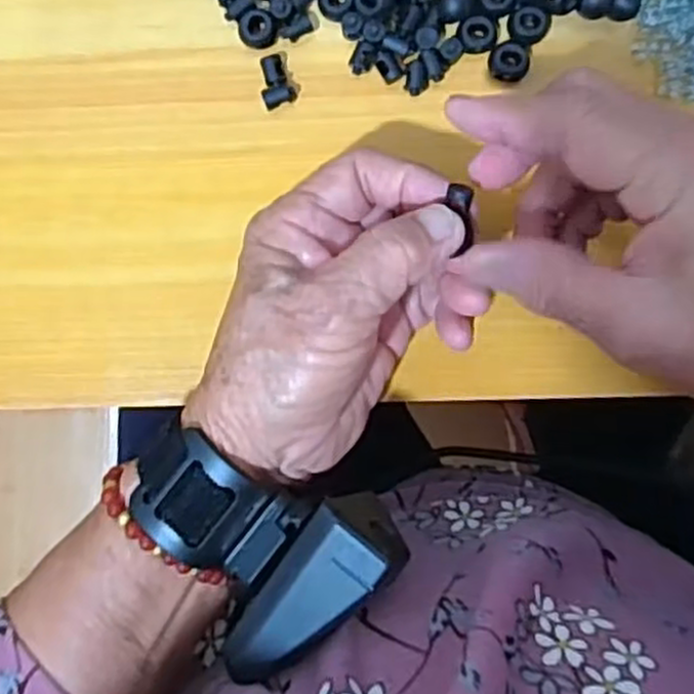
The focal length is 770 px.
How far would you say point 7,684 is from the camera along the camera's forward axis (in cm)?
27.7

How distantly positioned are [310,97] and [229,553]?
0.19m

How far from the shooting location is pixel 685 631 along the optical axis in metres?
0.32

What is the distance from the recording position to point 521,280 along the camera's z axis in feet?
0.85

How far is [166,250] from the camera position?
1.121ft

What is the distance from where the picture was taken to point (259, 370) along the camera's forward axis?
266mm

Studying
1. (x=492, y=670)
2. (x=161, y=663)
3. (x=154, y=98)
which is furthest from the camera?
(x=154, y=98)

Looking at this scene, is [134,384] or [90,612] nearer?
[90,612]

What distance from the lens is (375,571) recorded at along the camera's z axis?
0.899 ft

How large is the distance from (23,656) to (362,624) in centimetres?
11.6

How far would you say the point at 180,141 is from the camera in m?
0.34

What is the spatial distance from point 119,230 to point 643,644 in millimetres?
262

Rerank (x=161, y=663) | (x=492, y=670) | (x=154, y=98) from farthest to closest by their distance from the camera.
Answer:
1. (x=154, y=98)
2. (x=161, y=663)
3. (x=492, y=670)

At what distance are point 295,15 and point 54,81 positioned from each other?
4.60 inches

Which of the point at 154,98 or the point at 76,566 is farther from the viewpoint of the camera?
the point at 154,98

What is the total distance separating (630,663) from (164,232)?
24.2cm

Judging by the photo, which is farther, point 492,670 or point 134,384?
point 134,384

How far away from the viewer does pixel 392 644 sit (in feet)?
0.98

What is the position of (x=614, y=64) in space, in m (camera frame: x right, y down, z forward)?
(0.119, -0.127, 0.327)

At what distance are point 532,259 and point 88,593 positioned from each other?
0.19 metres

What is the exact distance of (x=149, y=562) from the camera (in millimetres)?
281

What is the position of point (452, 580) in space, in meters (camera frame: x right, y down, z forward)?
(0.041, 0.087, 0.331)

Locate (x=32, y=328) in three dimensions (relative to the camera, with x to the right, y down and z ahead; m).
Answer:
(-0.140, -0.011, 0.347)
